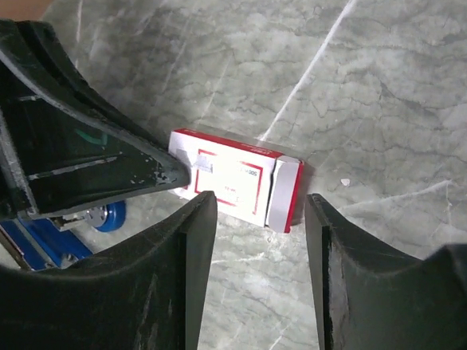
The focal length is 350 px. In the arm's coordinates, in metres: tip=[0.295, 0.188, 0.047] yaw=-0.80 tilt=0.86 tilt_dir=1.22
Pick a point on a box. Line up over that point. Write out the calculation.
Box: pixel (249, 174)
Going straight down, the gripper lands at: (290, 187)
Offset right in the image ≈ -0.023 m
Offset up in the image ≈ 0.005 m
Image right, in the arm's axes = (cos(yaw), sin(yaw)) = (cos(-0.80), sin(-0.80)) = (0.697, -0.717)
Image up, in the arm's axes = (-sin(yaw), cos(yaw)) = (0.717, 0.697)
Move = offset right × image right + offset up × image up = -0.023 × (0.697, -0.717) + 0.005 × (0.717, 0.697) = (-0.012, 0.020) m
Target = tip + move = (0.295, 0.188) + (-0.012, 0.020) = (0.283, 0.208) m
Distance to move = √((-0.012)² + 0.020²) = 0.023 m
Lined up already (within 0.02 m)? 0.023 ≥ 0.02, so no
